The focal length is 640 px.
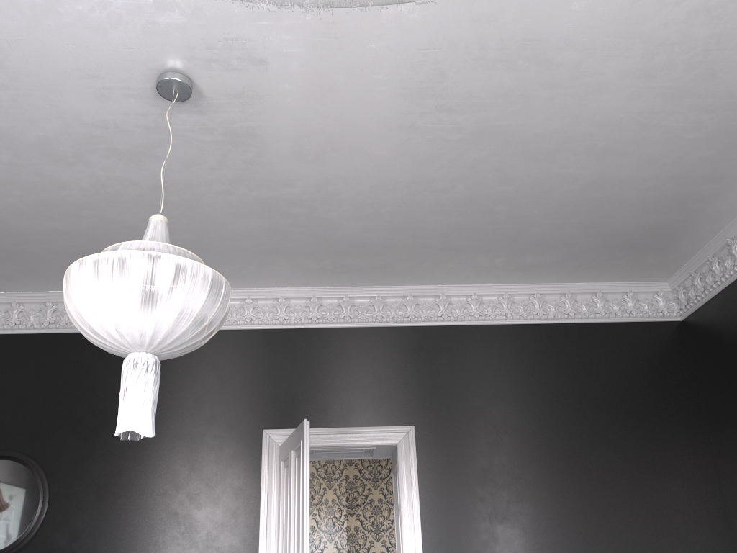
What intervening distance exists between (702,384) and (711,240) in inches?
56.2

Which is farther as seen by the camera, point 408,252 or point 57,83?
point 408,252

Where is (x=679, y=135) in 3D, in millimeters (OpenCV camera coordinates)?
(2109, -1045, 4323)

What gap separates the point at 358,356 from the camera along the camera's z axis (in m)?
6.18

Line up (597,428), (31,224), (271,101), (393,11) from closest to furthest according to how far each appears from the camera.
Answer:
(393,11), (271,101), (31,224), (597,428)

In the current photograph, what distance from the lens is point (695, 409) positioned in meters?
6.09

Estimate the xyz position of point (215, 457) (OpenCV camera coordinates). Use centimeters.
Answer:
(-137, 151, 573)

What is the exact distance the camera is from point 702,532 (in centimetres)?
563

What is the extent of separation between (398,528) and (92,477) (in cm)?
283

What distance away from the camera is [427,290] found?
6399mm

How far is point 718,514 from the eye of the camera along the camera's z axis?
18.7ft

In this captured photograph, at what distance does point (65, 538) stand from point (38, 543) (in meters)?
0.22

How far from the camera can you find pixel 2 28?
3309 millimetres

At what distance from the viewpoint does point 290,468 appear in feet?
17.1

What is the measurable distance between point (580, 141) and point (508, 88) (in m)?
0.81

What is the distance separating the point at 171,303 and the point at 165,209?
91.1 inches

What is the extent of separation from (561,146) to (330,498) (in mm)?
11361

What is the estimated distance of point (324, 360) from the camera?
6.15 meters

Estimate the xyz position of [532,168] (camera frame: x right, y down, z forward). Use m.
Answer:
(1.19, -0.88, 4.61)

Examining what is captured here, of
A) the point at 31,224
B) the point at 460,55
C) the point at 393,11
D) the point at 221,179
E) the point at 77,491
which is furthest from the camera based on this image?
the point at 77,491

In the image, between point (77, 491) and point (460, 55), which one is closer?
point (460, 55)

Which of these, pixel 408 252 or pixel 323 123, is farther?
pixel 408 252

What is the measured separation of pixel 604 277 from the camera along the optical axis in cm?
637
